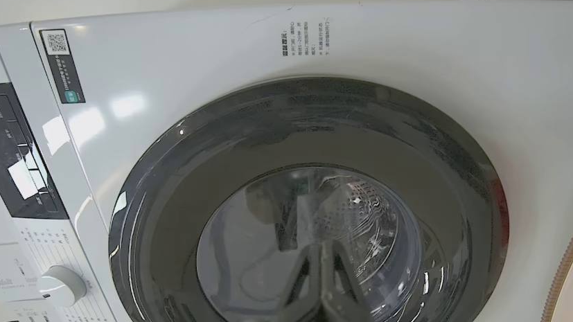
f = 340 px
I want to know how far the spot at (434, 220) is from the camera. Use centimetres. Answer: Somewhere near 38.8 cm.
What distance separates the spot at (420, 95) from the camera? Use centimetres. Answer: Close to 35.7 cm.
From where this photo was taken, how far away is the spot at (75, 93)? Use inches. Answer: It's 14.5 in away.
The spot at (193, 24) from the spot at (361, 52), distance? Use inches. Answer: I'd say 6.4 in.
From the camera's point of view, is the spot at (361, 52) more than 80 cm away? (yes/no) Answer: no
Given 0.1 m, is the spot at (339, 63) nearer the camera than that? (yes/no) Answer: no
